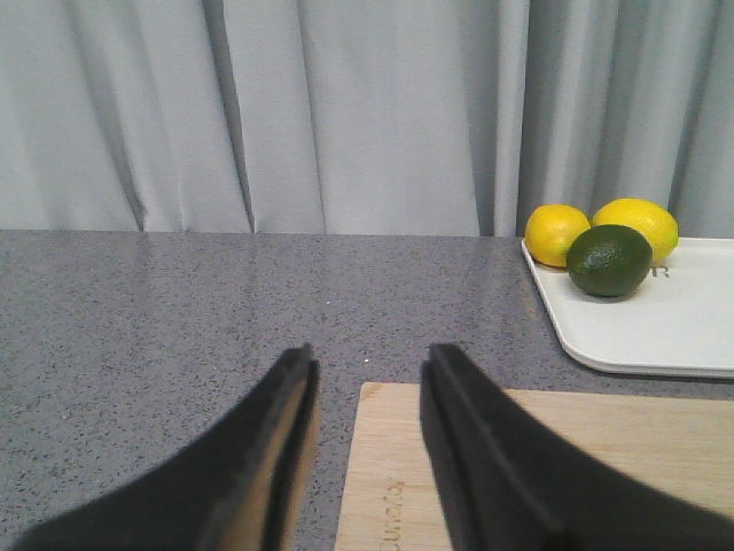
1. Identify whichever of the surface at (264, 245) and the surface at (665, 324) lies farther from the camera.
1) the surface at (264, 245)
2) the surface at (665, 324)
1
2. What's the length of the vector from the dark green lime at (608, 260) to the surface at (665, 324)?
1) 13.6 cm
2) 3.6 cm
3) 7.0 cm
3
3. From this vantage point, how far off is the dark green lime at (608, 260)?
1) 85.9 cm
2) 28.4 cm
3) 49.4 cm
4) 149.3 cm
3
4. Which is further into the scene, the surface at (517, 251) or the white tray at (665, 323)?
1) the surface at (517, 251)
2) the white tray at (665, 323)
1
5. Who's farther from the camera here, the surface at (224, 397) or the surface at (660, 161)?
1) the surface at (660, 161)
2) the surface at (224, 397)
1
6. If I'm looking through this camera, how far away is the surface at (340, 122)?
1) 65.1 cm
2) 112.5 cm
1
